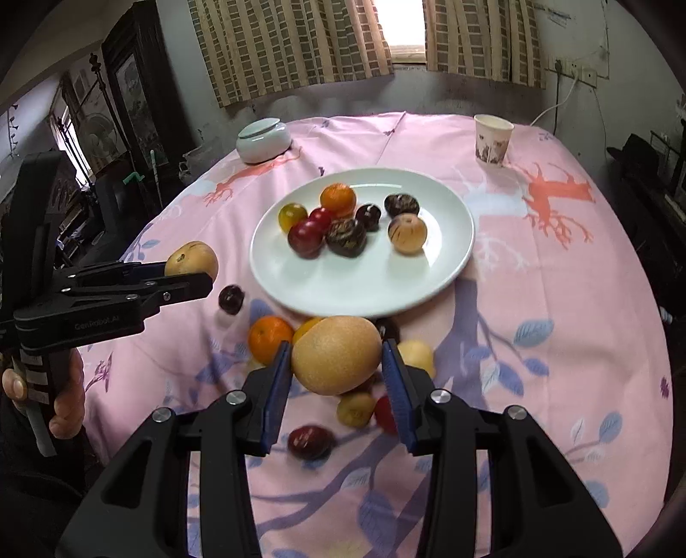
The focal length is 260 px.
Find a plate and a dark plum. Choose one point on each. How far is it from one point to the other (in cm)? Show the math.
Plate: at (365, 296), depth ≈ 25.2 cm
Dark plum: at (232, 298), depth ≈ 27.1 cm
Difference across the image ≈ 14.2 cm
Depth difference = 27.1 − 25.2 = 1.9 cm
Straight-line distance = √(difference across the image² + depth difference²) = √(14.2² + 1.9²) = 14.3 cm
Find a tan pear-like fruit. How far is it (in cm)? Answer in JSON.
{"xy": [337, 356], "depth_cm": 10.2}
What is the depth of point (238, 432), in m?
0.062
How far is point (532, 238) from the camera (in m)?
0.252
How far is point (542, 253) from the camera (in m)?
0.235
